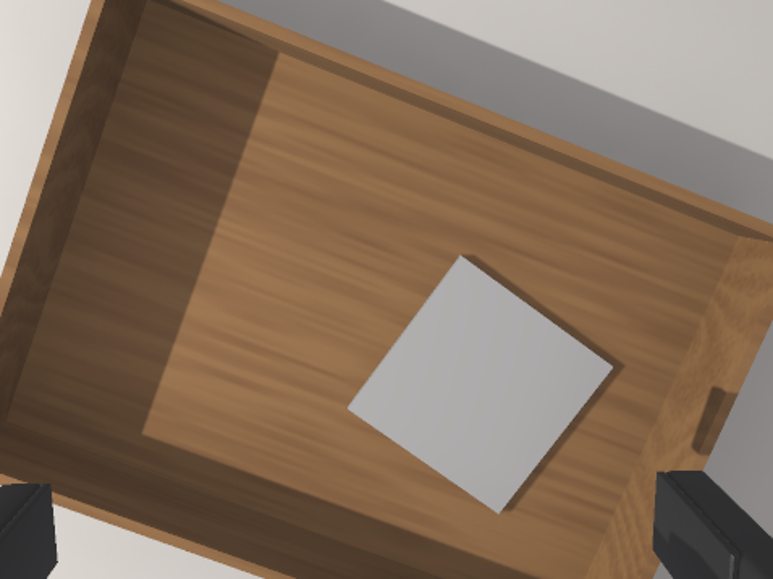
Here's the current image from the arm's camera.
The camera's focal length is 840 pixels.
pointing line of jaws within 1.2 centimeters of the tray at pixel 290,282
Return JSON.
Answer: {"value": false}
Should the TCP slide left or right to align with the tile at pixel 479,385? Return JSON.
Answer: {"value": "right"}
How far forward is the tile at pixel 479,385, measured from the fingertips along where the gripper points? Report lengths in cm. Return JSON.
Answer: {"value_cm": 10.5}
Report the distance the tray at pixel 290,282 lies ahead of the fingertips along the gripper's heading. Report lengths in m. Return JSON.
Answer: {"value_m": 0.110}
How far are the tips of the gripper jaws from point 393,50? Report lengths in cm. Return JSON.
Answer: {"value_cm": 14.1}
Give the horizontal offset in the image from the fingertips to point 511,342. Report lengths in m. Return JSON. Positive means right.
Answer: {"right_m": 0.044}
